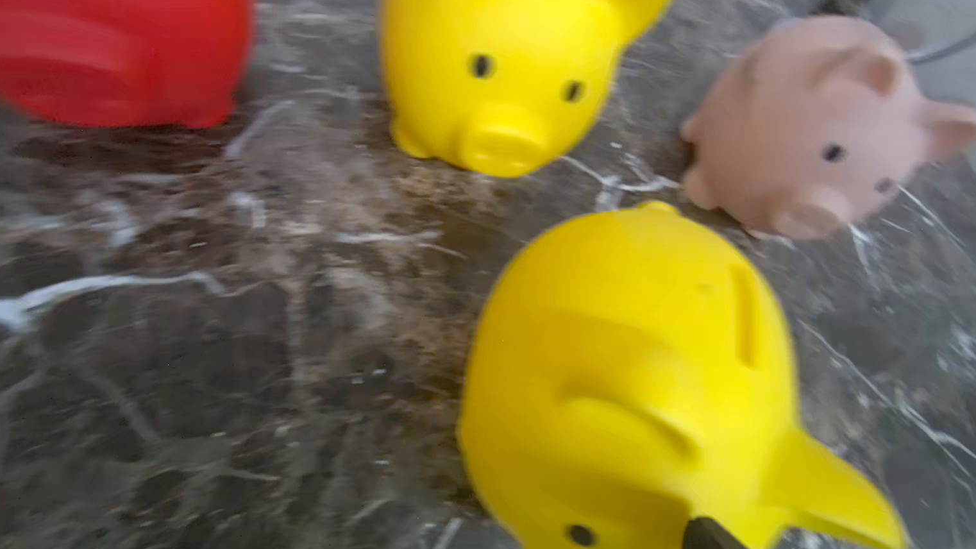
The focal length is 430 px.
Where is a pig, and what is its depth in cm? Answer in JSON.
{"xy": [518, 9], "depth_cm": 14.4}
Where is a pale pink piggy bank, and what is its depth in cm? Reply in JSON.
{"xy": [813, 129], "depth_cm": 21.2}
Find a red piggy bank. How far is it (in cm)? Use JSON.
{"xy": [86, 15], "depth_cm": 11.2}
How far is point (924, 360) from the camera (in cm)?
31.7
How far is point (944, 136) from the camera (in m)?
0.209
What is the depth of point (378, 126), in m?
0.217
